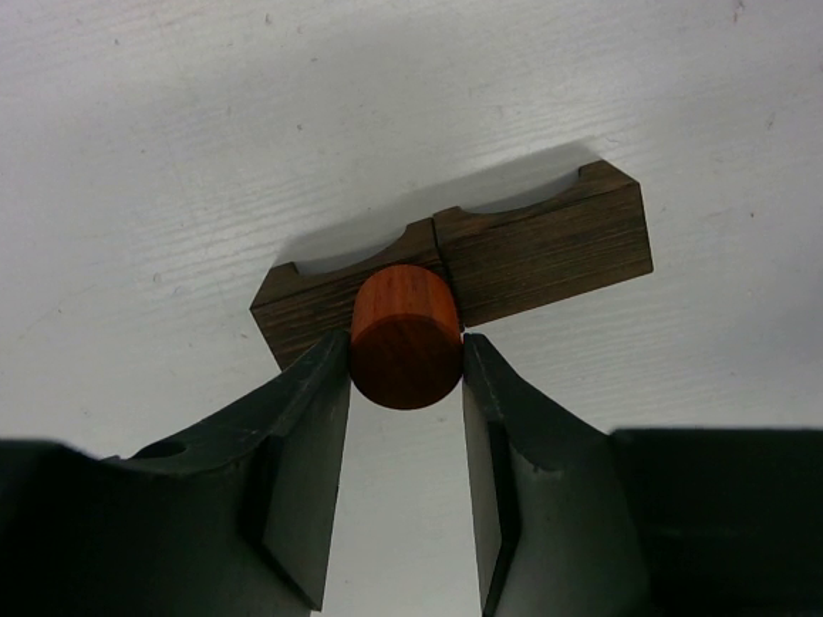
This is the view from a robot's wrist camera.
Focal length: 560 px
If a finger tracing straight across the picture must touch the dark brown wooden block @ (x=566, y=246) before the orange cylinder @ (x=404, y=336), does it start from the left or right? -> right
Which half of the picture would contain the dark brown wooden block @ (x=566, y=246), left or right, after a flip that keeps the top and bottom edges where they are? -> left
